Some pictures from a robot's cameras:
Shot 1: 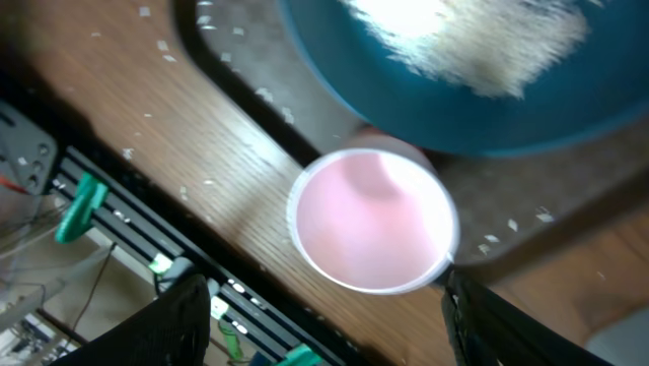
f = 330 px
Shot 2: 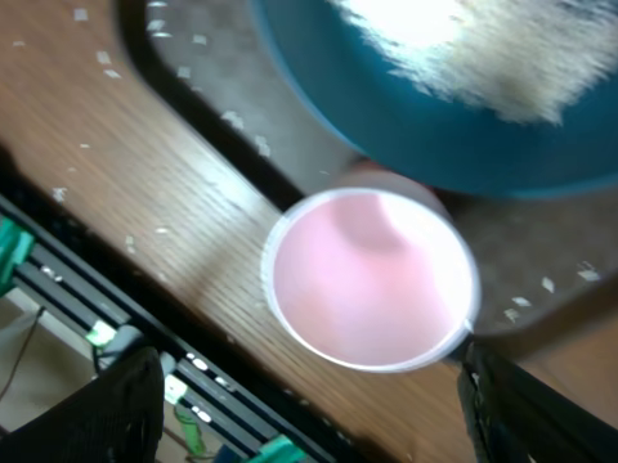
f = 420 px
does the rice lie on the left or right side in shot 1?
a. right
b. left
a
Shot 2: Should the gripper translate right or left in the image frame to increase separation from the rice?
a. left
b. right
a
